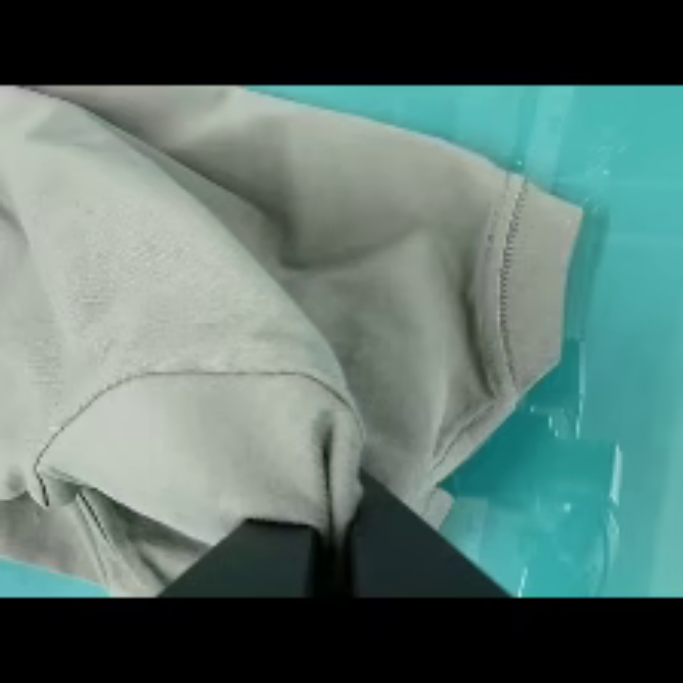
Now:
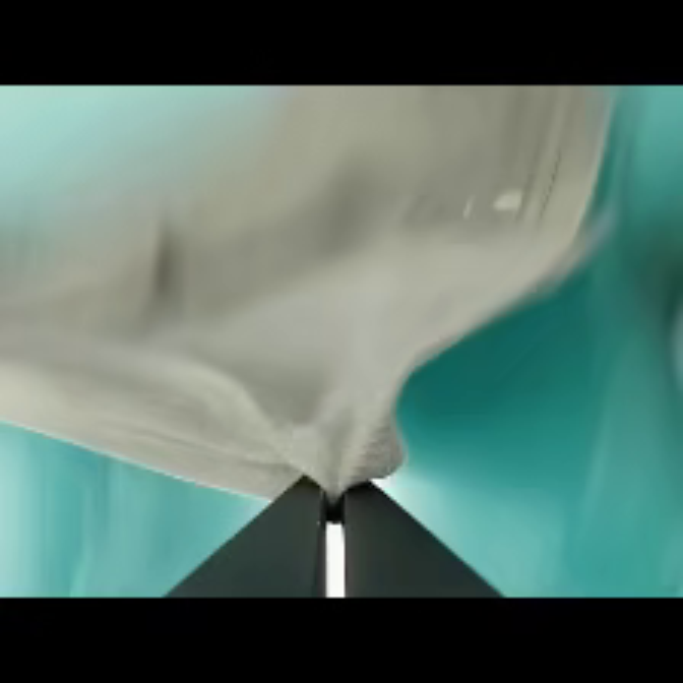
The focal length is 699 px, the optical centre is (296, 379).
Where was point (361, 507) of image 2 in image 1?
on the gripper
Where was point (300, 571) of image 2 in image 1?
on the gripper
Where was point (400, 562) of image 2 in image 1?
on the gripper
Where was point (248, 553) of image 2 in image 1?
on the gripper
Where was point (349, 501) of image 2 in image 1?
on the gripper
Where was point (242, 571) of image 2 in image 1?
on the gripper
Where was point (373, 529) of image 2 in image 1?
on the gripper
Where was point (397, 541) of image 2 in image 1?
on the gripper
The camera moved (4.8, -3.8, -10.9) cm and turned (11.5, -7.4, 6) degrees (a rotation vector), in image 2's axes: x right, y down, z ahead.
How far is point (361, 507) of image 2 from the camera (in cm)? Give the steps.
In image 1: it moves with the camera, so can't triangulate
Depth by eye ≈ 14.0 cm
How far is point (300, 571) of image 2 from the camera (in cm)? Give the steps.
In image 1: it moves with the camera, so can't triangulate
Depth by eye ≈ 11.0 cm
